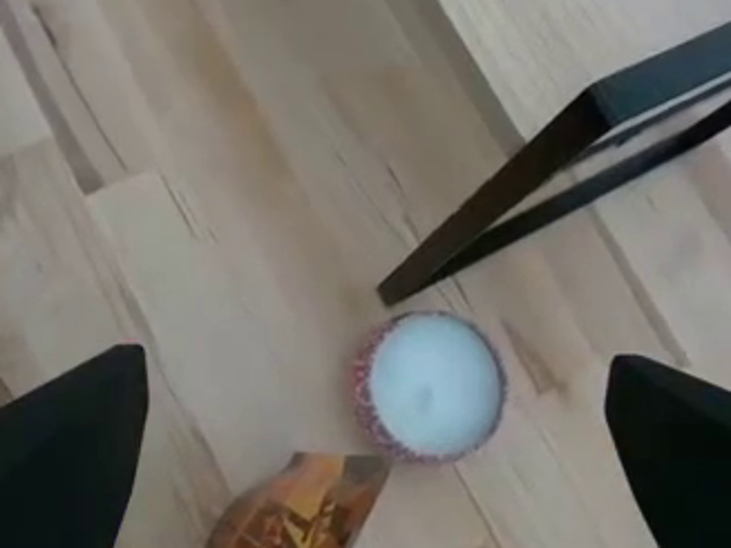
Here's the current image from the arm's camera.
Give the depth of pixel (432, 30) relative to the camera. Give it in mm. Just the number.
204
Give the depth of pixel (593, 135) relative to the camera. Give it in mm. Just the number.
167
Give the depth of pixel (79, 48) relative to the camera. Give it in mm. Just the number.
320
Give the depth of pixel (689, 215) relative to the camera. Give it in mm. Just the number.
382
